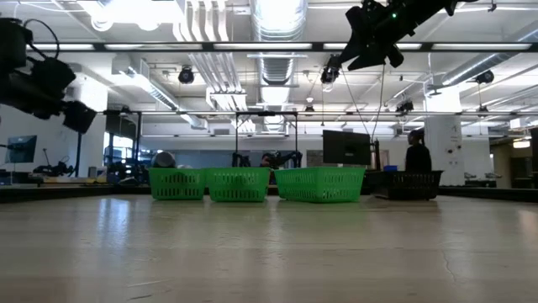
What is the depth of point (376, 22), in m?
0.54
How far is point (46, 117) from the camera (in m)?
0.54
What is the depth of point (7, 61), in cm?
45.0
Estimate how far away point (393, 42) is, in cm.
54.0
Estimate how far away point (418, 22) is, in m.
0.51
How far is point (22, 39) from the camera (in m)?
0.46
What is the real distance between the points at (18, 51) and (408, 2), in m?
0.68
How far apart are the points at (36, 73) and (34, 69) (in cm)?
1.1
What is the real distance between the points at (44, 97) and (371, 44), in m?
0.66
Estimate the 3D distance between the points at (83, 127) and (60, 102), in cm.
7.4
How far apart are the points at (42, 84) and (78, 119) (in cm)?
8.2
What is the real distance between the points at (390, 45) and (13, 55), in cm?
67.0
